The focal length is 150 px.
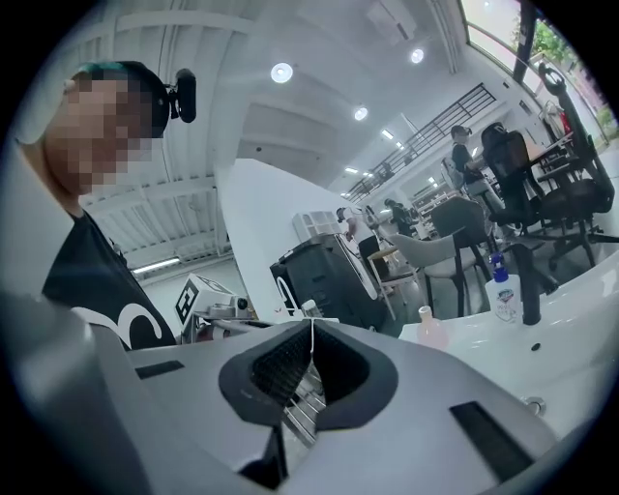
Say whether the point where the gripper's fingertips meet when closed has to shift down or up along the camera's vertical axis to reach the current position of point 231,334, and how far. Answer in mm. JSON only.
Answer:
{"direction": "down", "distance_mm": 41}

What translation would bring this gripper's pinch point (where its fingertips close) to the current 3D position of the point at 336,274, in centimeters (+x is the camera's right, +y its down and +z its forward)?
(20.4, 16.8, 107.5)

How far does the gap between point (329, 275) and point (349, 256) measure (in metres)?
0.348

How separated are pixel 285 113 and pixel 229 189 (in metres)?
4.131

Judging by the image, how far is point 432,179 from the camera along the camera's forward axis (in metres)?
4.206

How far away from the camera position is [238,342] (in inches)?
2.43

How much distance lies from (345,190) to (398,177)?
2283 mm

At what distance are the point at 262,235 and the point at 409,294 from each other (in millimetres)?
2374

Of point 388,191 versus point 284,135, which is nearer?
point 284,135

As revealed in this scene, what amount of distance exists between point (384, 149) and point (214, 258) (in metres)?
7.314

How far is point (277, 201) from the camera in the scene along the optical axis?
2.888 metres

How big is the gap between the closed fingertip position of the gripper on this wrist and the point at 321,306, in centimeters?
118.0

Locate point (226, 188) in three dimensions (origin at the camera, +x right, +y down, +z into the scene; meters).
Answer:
(-0.971, -0.675, 1.452)

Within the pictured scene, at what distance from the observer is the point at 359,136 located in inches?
189.93

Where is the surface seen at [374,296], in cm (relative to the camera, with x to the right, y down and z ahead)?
(62.9, 49.4, 136.2)

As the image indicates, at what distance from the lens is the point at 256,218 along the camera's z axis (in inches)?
96.88

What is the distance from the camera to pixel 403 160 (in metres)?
4.578

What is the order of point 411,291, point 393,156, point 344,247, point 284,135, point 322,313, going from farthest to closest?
point 393,156 → point 284,135 → point 411,291 → point 344,247 → point 322,313

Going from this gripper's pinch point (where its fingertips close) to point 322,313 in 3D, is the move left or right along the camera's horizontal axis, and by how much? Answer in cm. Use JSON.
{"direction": "right", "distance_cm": 9.5}

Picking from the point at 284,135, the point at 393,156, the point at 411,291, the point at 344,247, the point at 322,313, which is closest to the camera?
the point at 322,313

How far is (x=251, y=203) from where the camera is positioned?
2.514m

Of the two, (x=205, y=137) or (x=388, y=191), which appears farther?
(x=388, y=191)

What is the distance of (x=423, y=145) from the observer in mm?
3909

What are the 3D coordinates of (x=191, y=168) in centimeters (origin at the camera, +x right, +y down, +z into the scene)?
(-161.1, -105.5, 148.1)

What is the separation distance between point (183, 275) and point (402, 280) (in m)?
4.815

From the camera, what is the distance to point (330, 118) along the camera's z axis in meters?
4.145

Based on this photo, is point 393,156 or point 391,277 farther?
point 393,156
